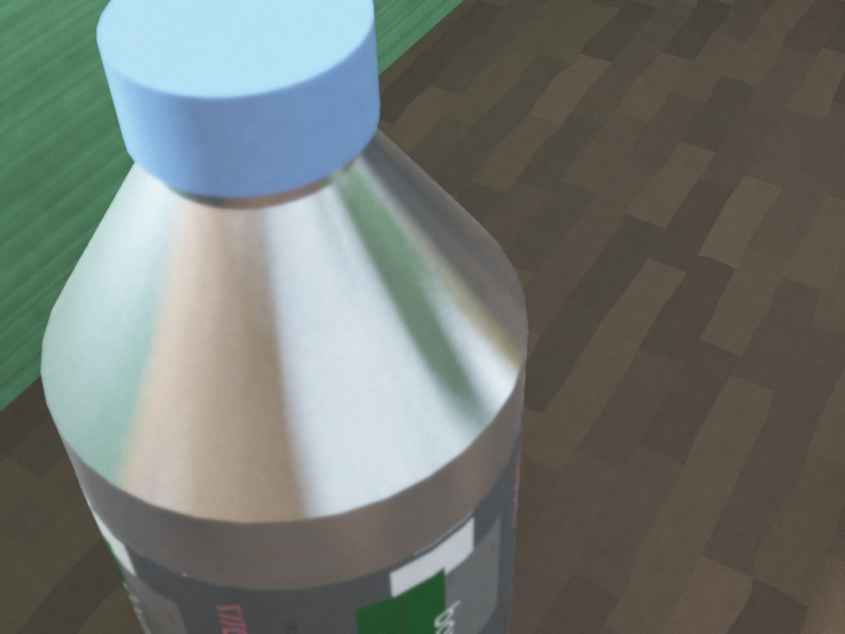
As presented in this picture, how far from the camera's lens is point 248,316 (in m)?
0.13

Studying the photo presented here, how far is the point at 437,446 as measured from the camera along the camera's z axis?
0.450 ft

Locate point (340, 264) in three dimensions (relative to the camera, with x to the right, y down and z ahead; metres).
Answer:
(-0.009, -0.006, 0.128)

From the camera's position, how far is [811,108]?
0.37 m

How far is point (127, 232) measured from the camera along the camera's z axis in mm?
133

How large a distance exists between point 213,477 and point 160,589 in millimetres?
30

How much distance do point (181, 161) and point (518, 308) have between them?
0.179 ft

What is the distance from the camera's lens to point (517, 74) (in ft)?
1.26

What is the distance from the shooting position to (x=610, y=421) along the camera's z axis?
0.917 feet

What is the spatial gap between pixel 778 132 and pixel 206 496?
278mm

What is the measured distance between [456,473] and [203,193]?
48mm

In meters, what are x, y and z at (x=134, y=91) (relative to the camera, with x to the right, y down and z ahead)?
(-0.030, -0.023, 0.115)

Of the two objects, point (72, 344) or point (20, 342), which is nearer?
point (72, 344)

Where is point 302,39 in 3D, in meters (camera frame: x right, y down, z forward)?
(-0.013, -0.029, 0.118)

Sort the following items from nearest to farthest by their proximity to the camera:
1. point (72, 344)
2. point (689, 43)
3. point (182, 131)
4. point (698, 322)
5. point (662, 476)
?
point (182, 131)
point (72, 344)
point (662, 476)
point (698, 322)
point (689, 43)

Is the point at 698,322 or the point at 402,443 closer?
the point at 402,443

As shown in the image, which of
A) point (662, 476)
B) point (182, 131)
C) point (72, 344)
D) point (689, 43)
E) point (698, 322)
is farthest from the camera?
point (689, 43)

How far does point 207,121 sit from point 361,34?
19 millimetres

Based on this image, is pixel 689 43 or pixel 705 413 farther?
pixel 689 43

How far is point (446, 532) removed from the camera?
0.489ft

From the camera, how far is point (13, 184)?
262mm

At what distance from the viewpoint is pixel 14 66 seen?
0.816 ft
